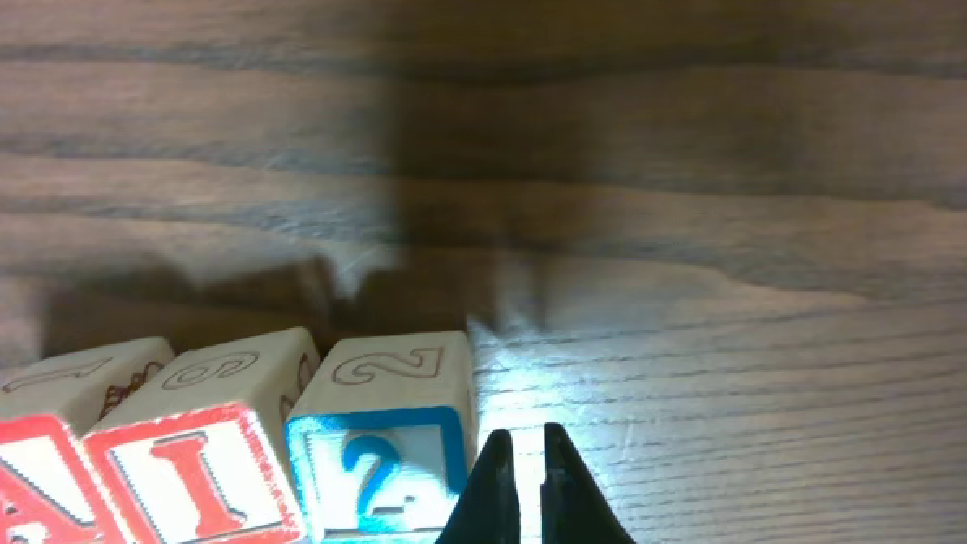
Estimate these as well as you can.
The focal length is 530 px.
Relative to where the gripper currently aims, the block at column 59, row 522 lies 8 centimeters to the left and 0 centimeters down.
